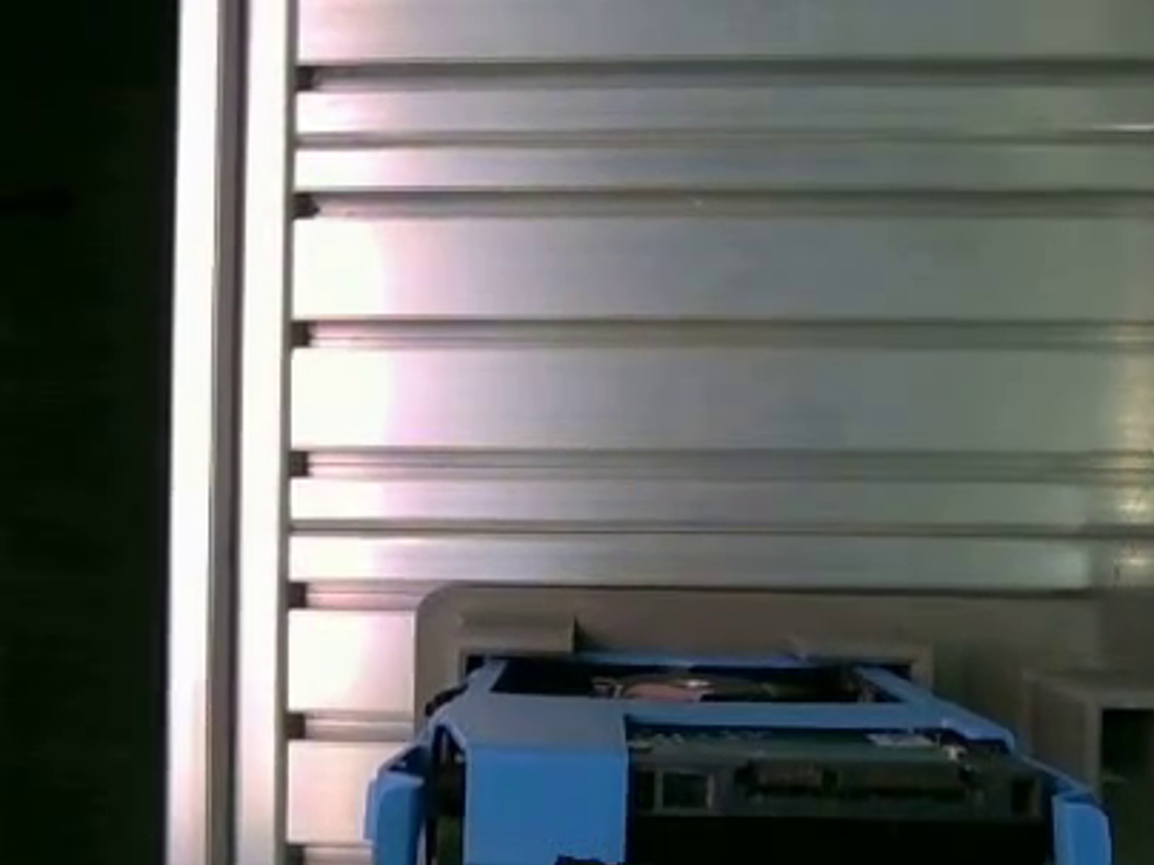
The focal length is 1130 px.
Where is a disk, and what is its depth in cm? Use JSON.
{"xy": [744, 783], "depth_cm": 18.3}
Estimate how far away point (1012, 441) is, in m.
0.334
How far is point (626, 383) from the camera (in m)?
0.341
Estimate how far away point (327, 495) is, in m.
0.345
